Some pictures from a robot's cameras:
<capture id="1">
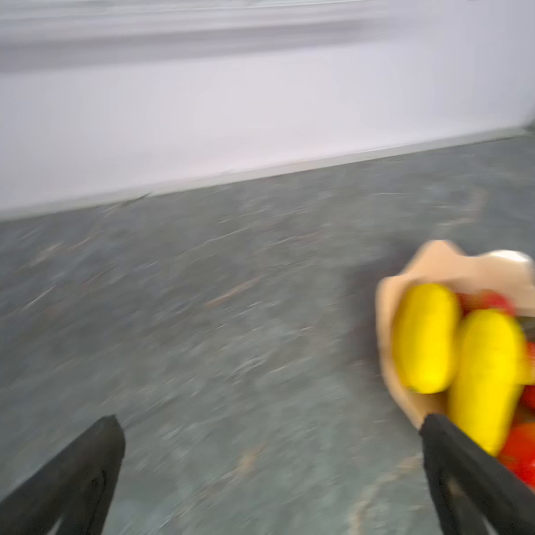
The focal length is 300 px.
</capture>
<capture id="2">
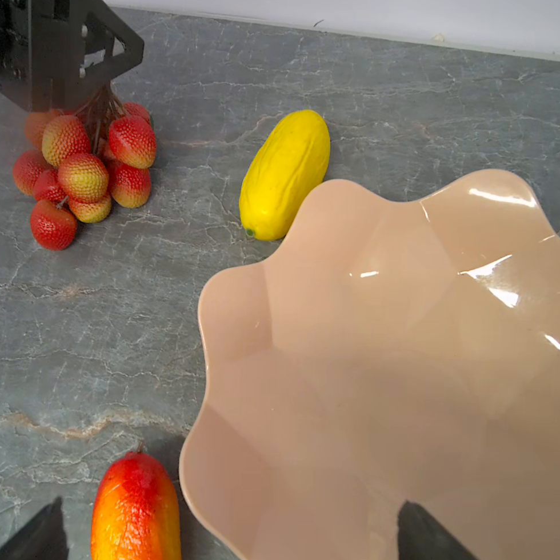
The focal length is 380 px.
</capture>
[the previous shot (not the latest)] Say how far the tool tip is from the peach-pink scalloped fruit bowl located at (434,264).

13.8 inches.

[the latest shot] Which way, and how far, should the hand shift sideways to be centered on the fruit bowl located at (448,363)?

Right 5.4 inches.

